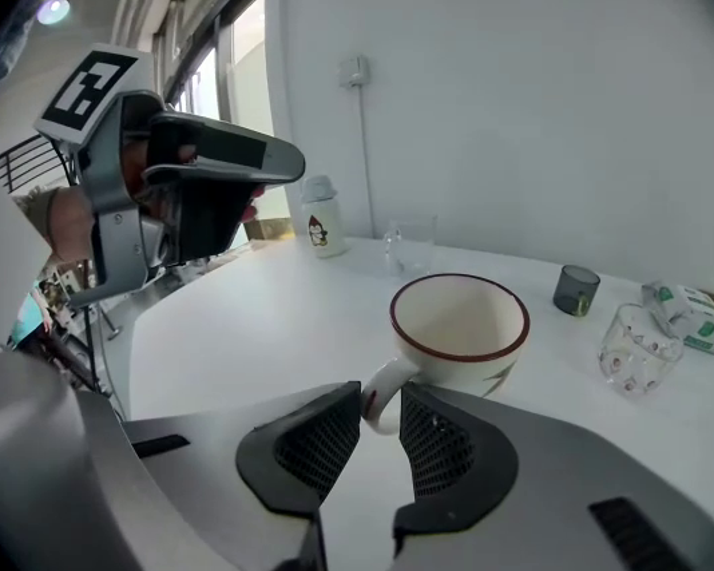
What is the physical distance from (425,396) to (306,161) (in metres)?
0.799

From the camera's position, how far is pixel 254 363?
0.224 meters

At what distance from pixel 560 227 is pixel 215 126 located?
639mm

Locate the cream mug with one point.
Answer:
(460, 334)

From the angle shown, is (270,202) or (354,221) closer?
(354,221)

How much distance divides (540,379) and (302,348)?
254 mm

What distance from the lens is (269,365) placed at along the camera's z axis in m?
0.217

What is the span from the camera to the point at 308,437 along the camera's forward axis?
2.56 inches

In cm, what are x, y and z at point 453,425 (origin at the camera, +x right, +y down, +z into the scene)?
(3.4, 5.2, 6.0)

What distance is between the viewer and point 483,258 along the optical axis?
1.164 feet

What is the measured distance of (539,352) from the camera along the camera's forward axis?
0.155m

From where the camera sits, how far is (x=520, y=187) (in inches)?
14.46

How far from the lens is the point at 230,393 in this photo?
0.613ft

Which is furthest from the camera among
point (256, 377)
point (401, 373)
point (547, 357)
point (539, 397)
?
point (256, 377)

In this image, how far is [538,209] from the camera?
0.363 metres

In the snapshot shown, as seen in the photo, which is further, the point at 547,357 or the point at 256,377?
the point at 256,377

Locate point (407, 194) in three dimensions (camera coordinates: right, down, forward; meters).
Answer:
(0.142, -0.265, 0.543)

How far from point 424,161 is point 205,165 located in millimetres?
533
